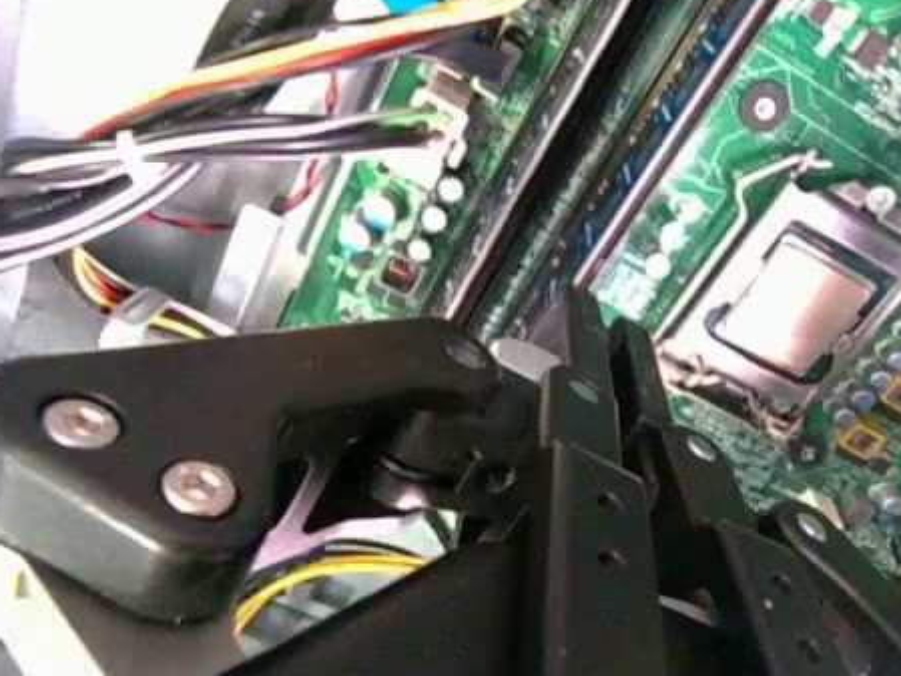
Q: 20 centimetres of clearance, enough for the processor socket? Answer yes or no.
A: Yes.
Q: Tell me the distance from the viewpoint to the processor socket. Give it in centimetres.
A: The processor socket sits about 20.7 centimetres away.
